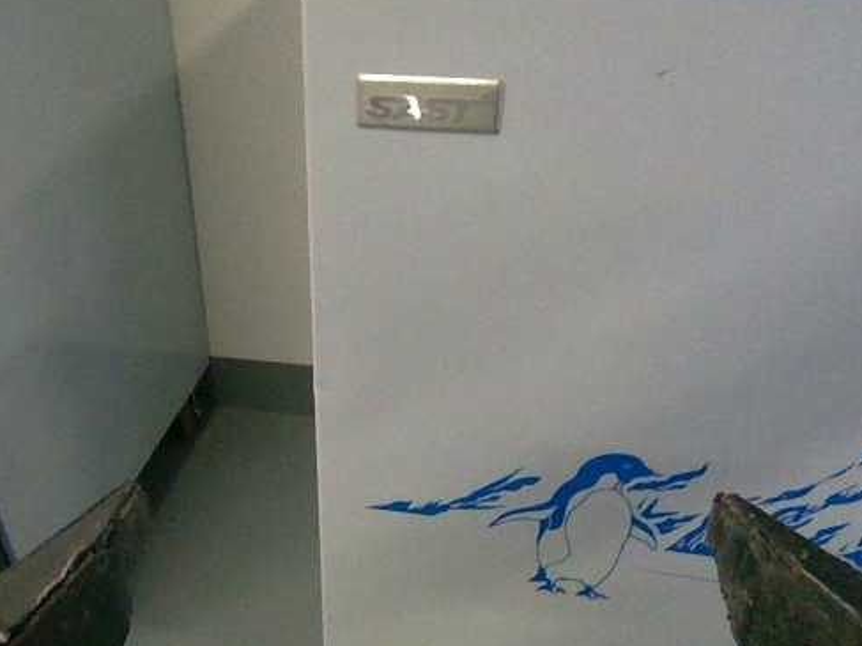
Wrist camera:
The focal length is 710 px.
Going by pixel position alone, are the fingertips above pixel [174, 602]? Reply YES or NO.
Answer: YES
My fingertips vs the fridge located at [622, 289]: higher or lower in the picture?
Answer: lower
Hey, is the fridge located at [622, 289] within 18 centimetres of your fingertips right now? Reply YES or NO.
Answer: NO
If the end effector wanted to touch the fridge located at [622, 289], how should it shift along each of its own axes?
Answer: 12.8 centimetres to the right / 8.2 centimetres down / 26.5 centimetres forward
